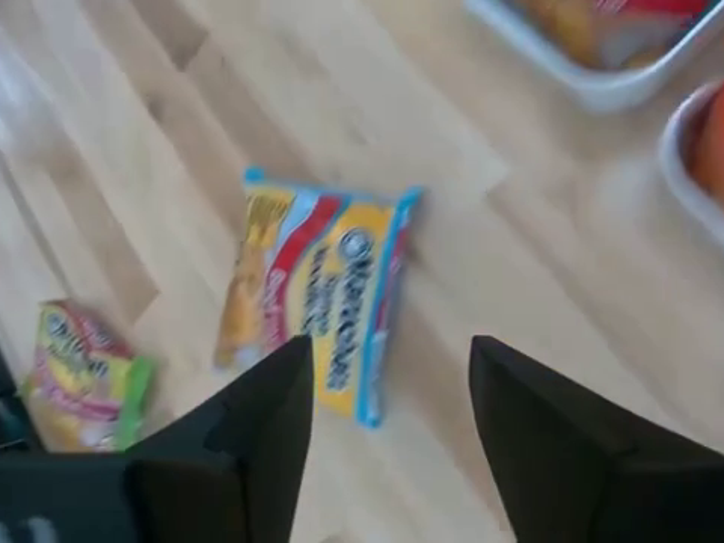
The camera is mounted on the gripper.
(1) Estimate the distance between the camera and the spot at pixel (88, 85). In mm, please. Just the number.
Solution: 431
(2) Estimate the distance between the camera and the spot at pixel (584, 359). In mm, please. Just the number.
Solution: 258
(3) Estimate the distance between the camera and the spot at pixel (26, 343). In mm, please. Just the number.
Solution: 483
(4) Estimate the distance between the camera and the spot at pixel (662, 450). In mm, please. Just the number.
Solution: 61
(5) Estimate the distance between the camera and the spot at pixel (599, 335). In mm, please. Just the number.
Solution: 254
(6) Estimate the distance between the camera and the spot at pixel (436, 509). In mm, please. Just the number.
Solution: 296
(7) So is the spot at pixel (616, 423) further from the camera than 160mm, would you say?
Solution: nope
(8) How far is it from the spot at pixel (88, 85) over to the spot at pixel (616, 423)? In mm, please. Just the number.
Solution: 497
